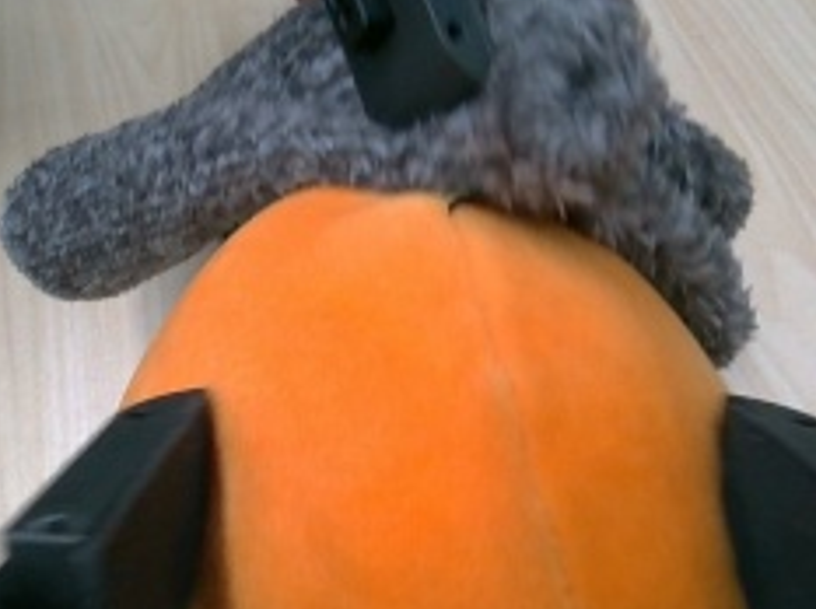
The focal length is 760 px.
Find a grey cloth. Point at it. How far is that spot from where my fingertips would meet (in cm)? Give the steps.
Where the fingertips would meet: pixel (445, 429), depth ≈ 11.2 cm
Grey cloth: pixel (572, 148), depth ≈ 10.2 cm
Ahead = object depth - fingertip depth = 10.2 - 11.2 = -1.0 cm
Right of the fingertips ≈ 1.6 cm
Down from the fingertips ≈ -3.8 cm
Total distance = sqrt(ahead^2 + right^2 + down^2) = sqrt((-1.0)^2 + 1.6^2 + (-3.8)^2) = 4.2 cm
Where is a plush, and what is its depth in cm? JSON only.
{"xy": [460, 320], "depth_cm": 9.6}
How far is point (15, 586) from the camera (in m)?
0.06
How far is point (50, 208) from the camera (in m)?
0.16
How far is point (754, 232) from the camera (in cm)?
24.2
